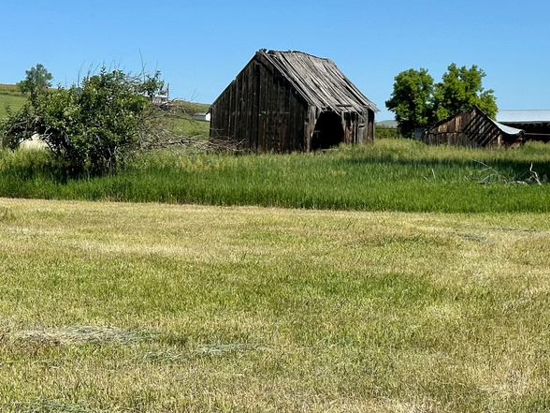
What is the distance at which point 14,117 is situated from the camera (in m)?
21.3

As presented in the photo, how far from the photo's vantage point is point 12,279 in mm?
7822

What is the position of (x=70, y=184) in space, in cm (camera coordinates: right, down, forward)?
(-506, -55, 2011)

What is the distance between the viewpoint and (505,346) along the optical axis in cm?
544

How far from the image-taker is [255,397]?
4.44 m

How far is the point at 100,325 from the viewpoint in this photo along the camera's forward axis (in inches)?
236

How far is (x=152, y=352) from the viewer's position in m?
5.30

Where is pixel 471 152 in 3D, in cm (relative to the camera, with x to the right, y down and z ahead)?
(804, -222, 3233)

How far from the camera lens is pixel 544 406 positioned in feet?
14.1

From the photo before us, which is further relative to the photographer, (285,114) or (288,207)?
(285,114)

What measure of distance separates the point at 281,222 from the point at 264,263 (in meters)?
4.69

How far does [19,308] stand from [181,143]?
17276mm

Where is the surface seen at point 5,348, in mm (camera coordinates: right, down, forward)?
(-1799, 951, 5386)

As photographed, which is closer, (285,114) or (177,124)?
(177,124)

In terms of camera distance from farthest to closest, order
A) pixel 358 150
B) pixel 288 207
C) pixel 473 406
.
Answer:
pixel 358 150, pixel 288 207, pixel 473 406

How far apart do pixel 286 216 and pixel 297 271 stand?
20.6ft

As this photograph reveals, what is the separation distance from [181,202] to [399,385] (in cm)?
1437

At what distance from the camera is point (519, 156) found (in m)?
31.5

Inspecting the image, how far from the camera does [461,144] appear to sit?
202 feet

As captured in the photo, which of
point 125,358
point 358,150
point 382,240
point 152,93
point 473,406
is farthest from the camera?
point 358,150

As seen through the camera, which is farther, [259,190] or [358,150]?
[358,150]

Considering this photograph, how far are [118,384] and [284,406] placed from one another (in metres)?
1.02

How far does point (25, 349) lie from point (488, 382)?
3018 millimetres
